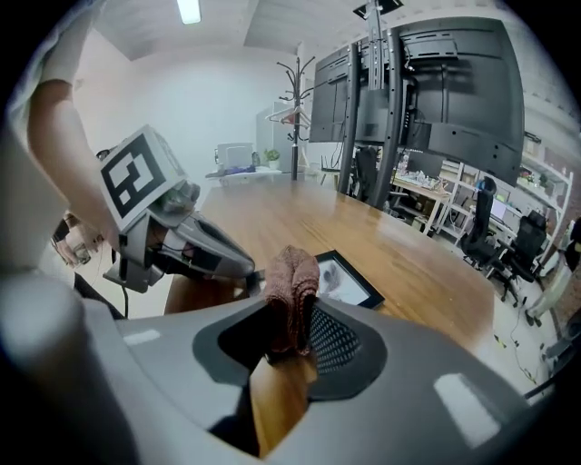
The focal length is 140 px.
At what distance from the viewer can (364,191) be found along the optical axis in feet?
4.495

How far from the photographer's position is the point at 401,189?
7.636 feet

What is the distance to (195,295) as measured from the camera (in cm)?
15.4

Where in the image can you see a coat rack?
[293, 99]

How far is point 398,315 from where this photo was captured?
135 millimetres

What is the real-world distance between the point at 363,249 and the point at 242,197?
18.33 inches

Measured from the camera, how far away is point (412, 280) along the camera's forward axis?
0.182 metres

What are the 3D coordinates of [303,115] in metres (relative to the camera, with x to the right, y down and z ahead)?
(0.094, -0.968, 0.947)

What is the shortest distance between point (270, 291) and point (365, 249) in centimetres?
23.0

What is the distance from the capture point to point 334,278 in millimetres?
182

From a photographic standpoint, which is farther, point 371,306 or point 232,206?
point 232,206

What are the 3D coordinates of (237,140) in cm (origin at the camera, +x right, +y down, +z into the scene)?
(-78.6, -129.7, 167.0)

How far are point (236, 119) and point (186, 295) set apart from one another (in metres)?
2.240

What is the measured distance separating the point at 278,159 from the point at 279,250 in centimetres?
114.5

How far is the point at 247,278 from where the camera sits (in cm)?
17.5

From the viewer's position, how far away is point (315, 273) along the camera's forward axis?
4.21 inches

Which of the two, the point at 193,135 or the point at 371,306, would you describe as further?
the point at 193,135

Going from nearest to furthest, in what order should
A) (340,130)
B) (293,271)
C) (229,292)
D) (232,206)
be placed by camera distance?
(293,271), (229,292), (232,206), (340,130)

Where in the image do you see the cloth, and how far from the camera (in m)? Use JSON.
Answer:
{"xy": [291, 289], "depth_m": 0.098}
